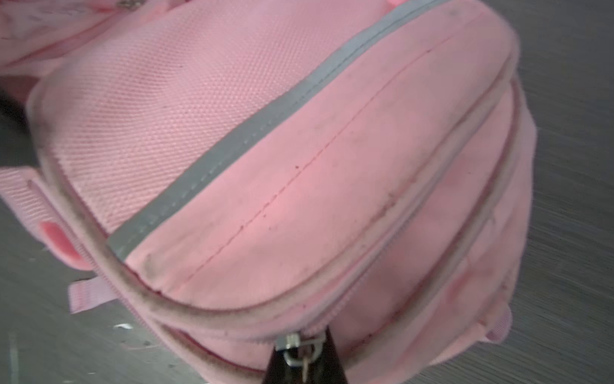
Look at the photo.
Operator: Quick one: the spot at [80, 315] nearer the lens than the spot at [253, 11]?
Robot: no
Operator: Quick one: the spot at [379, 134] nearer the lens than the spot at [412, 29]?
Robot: yes
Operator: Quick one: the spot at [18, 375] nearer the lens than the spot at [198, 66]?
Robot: no
